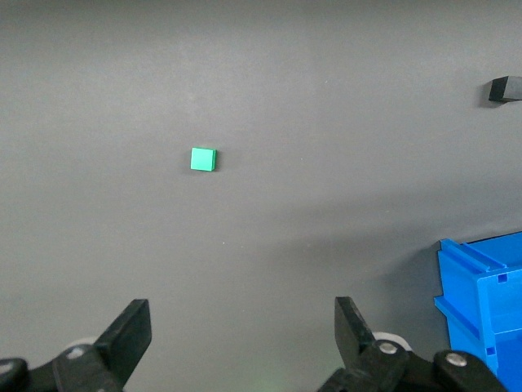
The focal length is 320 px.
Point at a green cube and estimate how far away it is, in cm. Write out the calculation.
Pixel: (202, 159)
Opposite edges: (191, 158), (215, 160)
Apparent size = sqrt((215 - 191)^2 + (160 - 158)^2) = 24 px
True size ≈ 4.2 cm
Depth = focal length * true size / apparent size = 320 * 4.2 / 24 = 56.0 cm
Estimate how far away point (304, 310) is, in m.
0.622
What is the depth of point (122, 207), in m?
0.581
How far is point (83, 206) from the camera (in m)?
0.581
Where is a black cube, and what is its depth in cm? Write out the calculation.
Pixel: (506, 89)
Opposite edges: (504, 77), (504, 102)
Apparent size = 102 - 77 = 25 px
True size ≈ 4.1 cm
Depth = focal length * true size / apparent size = 320 * 4.1 / 25 = 52.5 cm
